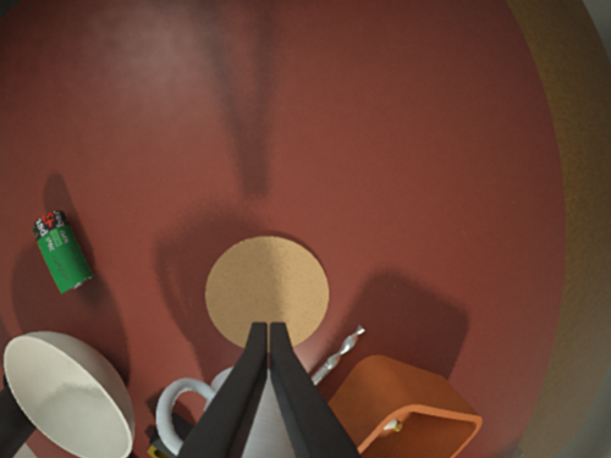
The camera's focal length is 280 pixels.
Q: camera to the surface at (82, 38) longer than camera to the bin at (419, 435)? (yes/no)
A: no
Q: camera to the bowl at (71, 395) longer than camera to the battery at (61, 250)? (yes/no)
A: yes
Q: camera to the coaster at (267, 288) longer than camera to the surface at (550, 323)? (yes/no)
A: no
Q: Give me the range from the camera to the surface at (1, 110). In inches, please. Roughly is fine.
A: ~6 inches
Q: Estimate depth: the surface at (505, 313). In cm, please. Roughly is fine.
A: ~25 centimeters
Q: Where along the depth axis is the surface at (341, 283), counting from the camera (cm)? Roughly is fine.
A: ~21 centimeters
